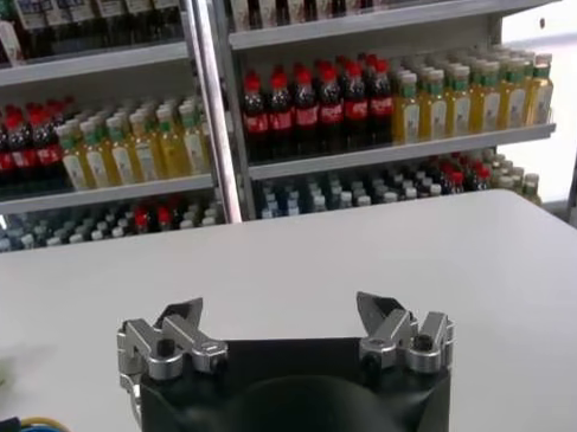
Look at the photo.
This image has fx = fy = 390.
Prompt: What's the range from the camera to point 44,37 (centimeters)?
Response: Its depth is about 102.6cm.

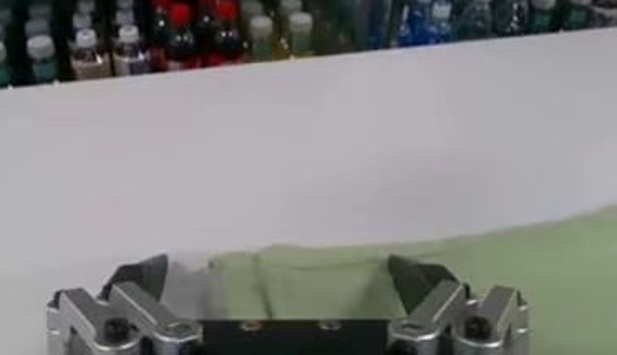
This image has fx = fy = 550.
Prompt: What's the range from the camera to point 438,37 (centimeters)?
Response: Its depth is about 101.4cm.

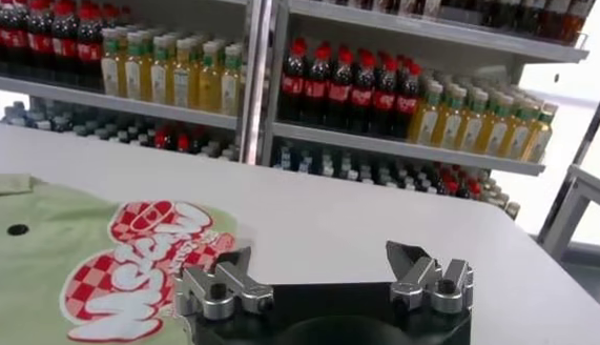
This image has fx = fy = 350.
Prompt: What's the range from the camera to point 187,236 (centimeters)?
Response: Its depth is about 34.1cm.

